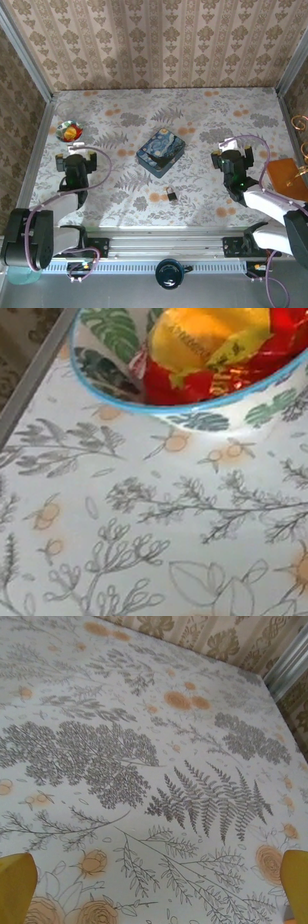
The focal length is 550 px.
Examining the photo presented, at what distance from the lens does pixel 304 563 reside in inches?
7.86

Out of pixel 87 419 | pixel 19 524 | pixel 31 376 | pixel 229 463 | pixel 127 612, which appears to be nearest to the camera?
pixel 127 612

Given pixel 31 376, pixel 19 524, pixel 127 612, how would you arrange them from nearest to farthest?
1. pixel 127 612
2. pixel 19 524
3. pixel 31 376

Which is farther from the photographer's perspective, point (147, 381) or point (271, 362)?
point (147, 381)

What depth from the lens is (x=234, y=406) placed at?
0.648 feet

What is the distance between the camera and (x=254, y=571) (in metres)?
0.207

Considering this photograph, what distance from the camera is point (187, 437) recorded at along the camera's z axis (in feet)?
0.850

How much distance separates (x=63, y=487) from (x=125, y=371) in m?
0.064

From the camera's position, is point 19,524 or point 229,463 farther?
point 19,524

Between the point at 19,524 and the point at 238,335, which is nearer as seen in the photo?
the point at 238,335

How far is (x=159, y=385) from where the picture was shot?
233mm

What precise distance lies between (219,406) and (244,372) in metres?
0.038

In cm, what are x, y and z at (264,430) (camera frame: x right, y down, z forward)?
(4.9, -1.4, 24.3)

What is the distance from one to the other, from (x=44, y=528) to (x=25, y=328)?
0.223 m

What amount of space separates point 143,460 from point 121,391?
0.135 feet

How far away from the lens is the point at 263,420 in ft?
0.729

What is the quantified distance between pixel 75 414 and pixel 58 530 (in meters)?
0.069

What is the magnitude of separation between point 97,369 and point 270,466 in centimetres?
8.4

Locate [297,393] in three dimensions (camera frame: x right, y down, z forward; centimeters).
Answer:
(5.7, -2.7, 21.5)

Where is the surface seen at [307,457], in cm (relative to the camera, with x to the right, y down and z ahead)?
(6.4, -0.2, 22.5)

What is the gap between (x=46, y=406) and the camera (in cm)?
31.4

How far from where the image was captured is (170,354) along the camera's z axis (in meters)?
0.234

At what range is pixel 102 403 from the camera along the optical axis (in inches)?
11.72
